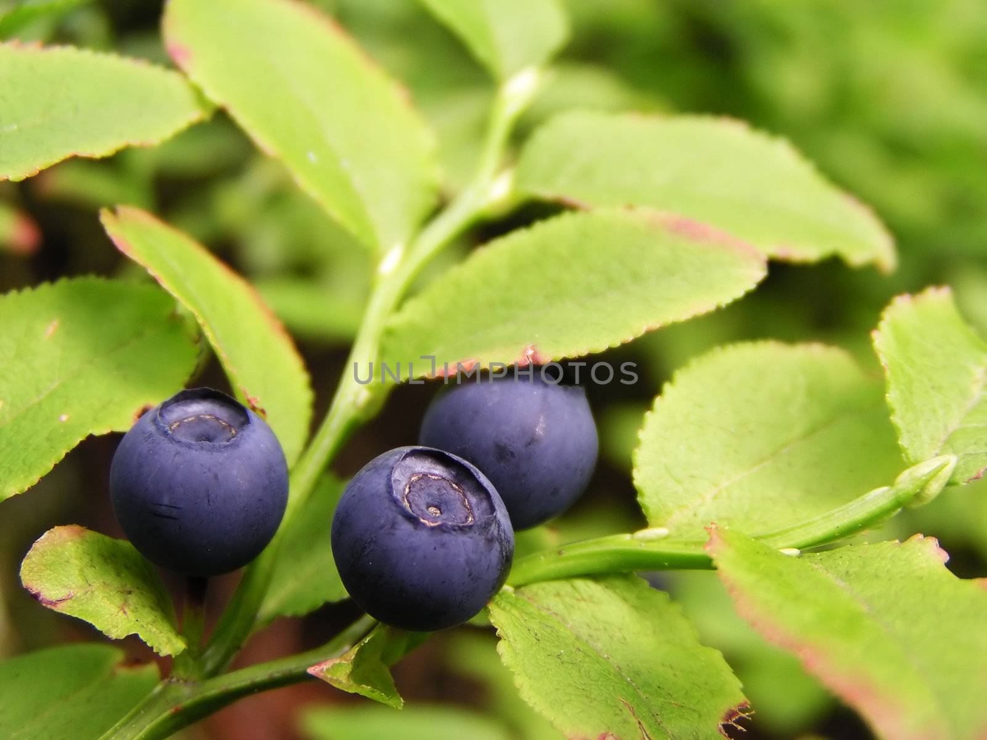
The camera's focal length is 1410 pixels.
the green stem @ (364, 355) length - 32 mm
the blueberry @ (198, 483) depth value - 54 mm
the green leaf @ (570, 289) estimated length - 17 mm
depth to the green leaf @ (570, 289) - 62 mm
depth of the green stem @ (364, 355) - 65 mm
